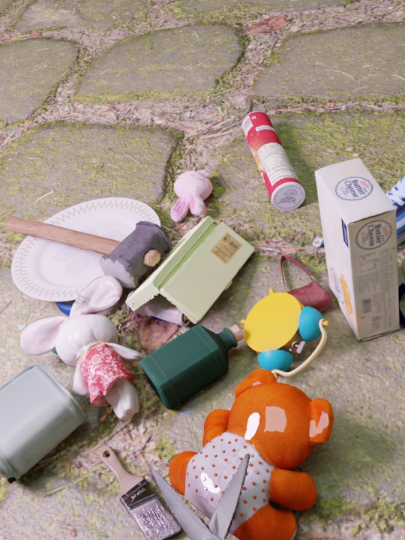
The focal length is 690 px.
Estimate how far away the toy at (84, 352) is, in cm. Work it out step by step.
Opposite edges: (56, 316), (128, 421)
Physical size: about 16.5 cm
Size in pixels = sqrt((128 - 56)^2 + (421 - 316)^2) = 127 px
Distance from the camera = focal length * physical size / size in pixels = 690 * 16.5 / 127 = 89.6 cm
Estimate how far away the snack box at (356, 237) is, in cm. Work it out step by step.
Opposite edges: (349, 159), (372, 339)
Physical size: about 21.8 cm
Size in pixels = sqrt((372 - 349)^2 + (339 - 159)^2) = 181 px
Distance from the camera = focal length * physical size / size in pixels = 690 * 21.8 / 181 = 83.1 cm
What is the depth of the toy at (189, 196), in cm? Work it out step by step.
Opposite edges: (182, 173), (182, 220)
Physical size: about 7.7 cm
Size in pixels = 220 - 173 = 47 px
Distance from the camera = focal length * physical size / size in pixels = 690 * 7.7 / 47 = 113.0 cm
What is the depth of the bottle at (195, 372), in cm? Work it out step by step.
Opposite edges: (150, 385), (235, 331)
Physical size: about 12.6 cm
Size in pixels = sqrt((235 - 150)^2 + (385 - 331)^2) = 101 px
Distance from the camera = focal length * physical size / size in pixels = 690 * 12.6 / 101 = 86.1 cm
